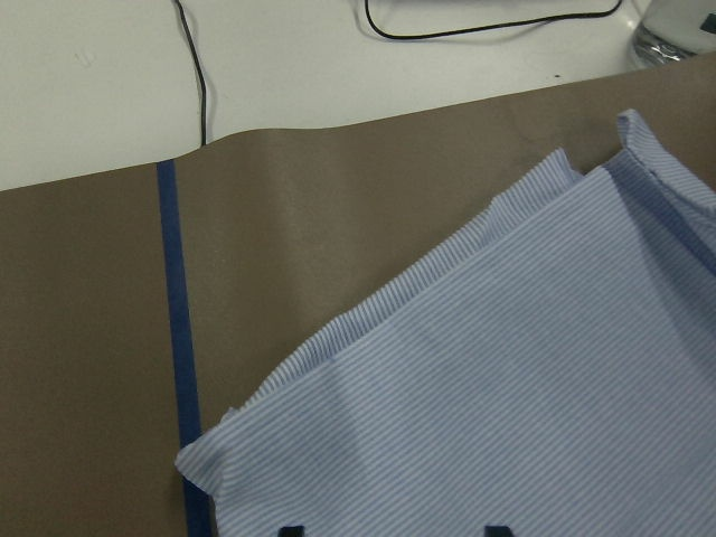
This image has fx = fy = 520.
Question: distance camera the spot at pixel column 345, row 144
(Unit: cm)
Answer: 29.3

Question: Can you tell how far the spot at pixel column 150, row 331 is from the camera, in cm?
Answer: 25.3

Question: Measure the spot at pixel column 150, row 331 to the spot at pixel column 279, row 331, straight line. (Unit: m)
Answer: 0.063

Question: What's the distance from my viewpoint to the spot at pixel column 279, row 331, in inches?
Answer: 9.9

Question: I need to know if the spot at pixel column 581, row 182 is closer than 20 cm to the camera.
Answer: no

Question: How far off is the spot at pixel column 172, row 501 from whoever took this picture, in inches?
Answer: 8.8

